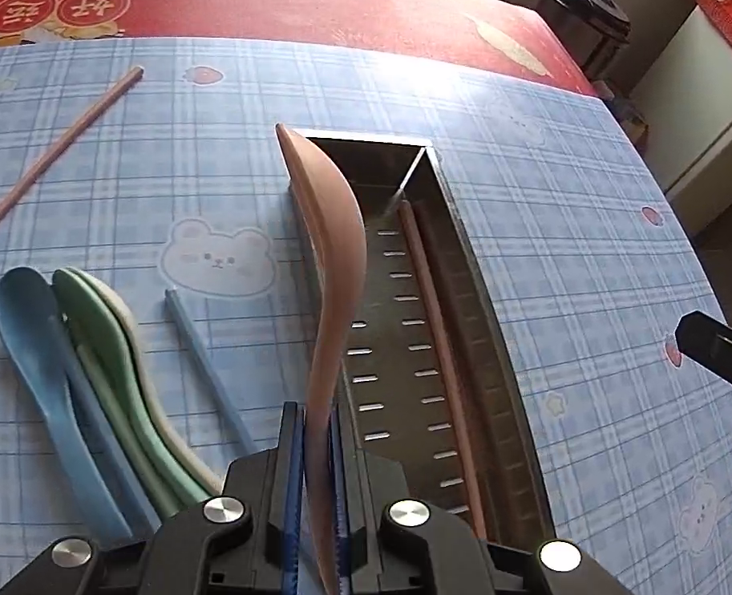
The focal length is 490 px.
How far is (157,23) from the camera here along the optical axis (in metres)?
0.356

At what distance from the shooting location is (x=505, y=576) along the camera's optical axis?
7.1 centimetres

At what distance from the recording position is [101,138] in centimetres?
28.1

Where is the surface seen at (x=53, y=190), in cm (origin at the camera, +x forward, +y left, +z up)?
(25.1, 18.8, 6.5)

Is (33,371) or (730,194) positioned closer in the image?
(33,371)

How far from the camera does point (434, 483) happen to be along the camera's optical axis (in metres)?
0.247

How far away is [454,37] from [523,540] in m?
0.493

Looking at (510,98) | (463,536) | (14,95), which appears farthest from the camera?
(510,98)

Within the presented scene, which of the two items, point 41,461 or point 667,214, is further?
point 667,214

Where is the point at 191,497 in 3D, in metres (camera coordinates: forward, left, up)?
(0.188, 0.072, -0.086)

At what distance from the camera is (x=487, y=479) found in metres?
0.251

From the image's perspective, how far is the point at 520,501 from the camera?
228 mm

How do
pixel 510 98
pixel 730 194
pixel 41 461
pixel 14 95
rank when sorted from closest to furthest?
pixel 41 461 → pixel 14 95 → pixel 510 98 → pixel 730 194

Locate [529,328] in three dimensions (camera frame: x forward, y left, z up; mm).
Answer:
(319, -110, -21)

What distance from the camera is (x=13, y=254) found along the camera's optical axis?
0.224 metres

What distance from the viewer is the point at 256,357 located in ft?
0.816

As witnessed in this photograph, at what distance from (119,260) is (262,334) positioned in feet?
0.297

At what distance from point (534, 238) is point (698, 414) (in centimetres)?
21.2

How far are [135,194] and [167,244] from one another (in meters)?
0.042

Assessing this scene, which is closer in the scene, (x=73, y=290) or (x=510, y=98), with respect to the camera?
(x=73, y=290)

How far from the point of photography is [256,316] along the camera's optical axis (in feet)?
0.850

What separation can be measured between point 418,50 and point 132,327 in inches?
15.48

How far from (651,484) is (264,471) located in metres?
0.317
